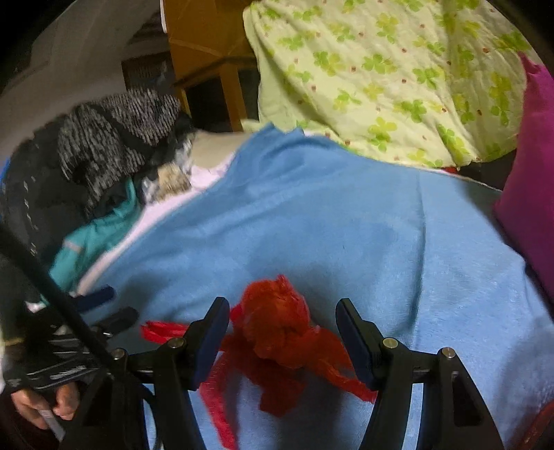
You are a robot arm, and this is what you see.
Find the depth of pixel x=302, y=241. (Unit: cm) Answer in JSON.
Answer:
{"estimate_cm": 30.8}
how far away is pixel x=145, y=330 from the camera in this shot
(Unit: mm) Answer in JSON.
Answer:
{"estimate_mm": 173}
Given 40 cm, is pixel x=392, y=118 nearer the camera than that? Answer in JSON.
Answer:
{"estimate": false}
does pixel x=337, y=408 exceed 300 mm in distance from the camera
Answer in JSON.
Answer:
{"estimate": false}
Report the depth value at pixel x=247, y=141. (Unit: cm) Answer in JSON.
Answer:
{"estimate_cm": 55.2}
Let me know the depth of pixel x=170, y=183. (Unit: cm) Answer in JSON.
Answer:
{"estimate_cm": 59.9}
